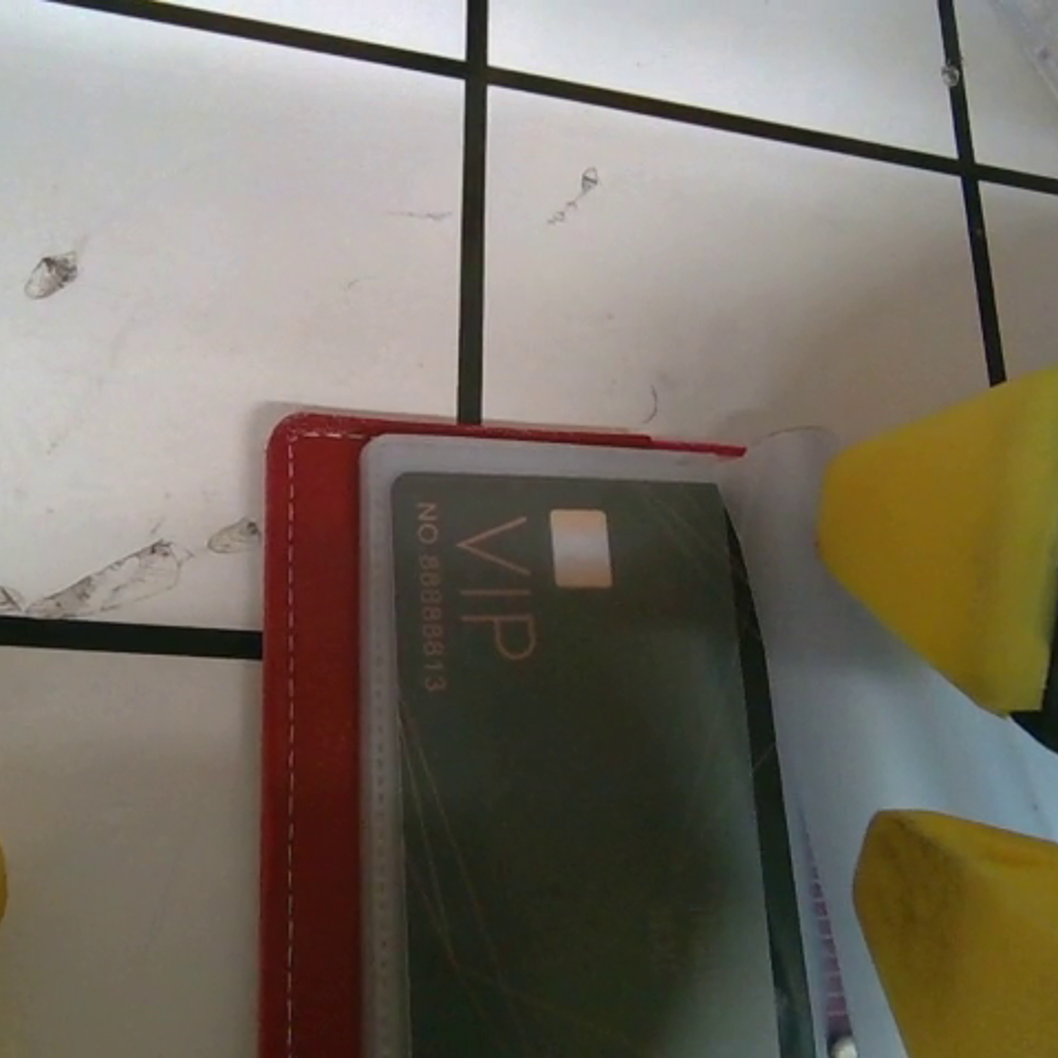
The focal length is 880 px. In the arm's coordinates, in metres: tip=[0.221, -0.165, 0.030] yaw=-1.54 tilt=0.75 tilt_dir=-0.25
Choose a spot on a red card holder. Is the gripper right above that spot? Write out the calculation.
Red card holder: pixel (311, 847)
Where the gripper would land: (401, 840)
Offset right in the picture ≈ -0.010 m
Offset up in the picture ≈ -0.001 m
Picture right, in the arm's axes = (cos(yaw), sin(yaw)) = (cos(-1.54), sin(-1.54)) = (0.031, -1.000)
Picture up, in the arm's axes = (-sin(yaw), cos(yaw)) = (1.000, 0.031)
Move = offset right * picture right + offset up * picture up = -0.010 * (0.031, -1.000) + (-0.001) * (1.000, 0.031) = (-0.001, 0.010) m
New position = tip + move = (0.221, -0.165) + (-0.001, 0.010) = (0.220, -0.155) m
Length of the move = sqrt((-0.001)^2 + 0.010^2) = 0.010 m
Lined up (within 0.02 m)? 0.010 < 0.02, so yes
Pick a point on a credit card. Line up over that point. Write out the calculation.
Credit card: pixel (600, 904)
Where the gripper would land: (401, 840)
Offset right in the picture ≈ 0.026 m
Offset up in the picture ≈ -0.008 m
Picture right, in the arm's axes = (cos(yaw), sin(yaw)) = (cos(-1.54), sin(-1.54)) = (0.031, -1.000)
Picture up, in the arm's axes = (-sin(yaw), cos(yaw)) = (1.000, 0.031)
Move = offset right * picture right + offset up * picture up = 0.026 * (0.031, -1.000) + (-0.008) * (1.000, 0.031) = (-0.007, -0.026) m
New position = tip + move = (0.221, -0.165) + (-0.007, -0.026) = (0.214, -0.191) m
Length of the move = sqrt((-0.007)^2 + (-0.026)^2) = 0.027 m
Lined up before moving (within 0.02 m)? 0.027 >= 0.02, so no
